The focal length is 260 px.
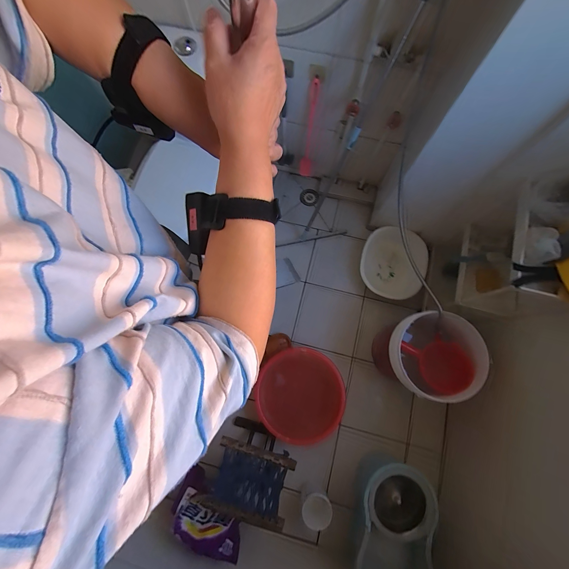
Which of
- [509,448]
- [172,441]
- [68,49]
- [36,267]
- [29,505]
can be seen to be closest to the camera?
[29,505]

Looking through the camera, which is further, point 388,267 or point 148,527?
point 388,267

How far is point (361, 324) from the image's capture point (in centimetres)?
130.6

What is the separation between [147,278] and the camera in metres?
0.226

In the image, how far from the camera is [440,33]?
0.697 meters

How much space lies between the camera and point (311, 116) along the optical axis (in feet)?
3.625

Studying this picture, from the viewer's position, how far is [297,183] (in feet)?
4.789

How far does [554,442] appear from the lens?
82.7 centimetres

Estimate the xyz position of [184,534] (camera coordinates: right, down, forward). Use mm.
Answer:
(-340, 854, 895)

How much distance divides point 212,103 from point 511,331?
3.776ft

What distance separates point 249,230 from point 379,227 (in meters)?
1.238

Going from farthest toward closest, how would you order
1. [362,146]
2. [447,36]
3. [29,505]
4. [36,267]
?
[362,146]
[447,36]
[36,267]
[29,505]

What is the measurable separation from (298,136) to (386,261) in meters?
0.741

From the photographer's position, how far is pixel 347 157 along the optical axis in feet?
4.166

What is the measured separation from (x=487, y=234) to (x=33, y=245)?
1.269 meters

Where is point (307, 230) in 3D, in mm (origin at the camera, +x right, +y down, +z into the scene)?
(119, -278, 1346)

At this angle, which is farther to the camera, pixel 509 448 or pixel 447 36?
pixel 509 448

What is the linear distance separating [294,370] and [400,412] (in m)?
0.509

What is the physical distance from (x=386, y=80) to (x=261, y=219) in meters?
0.928

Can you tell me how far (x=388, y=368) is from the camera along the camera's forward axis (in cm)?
120.4

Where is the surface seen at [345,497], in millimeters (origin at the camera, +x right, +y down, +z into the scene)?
(263, 925, 1135)

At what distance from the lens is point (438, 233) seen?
47.05 inches

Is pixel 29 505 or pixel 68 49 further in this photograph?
pixel 68 49
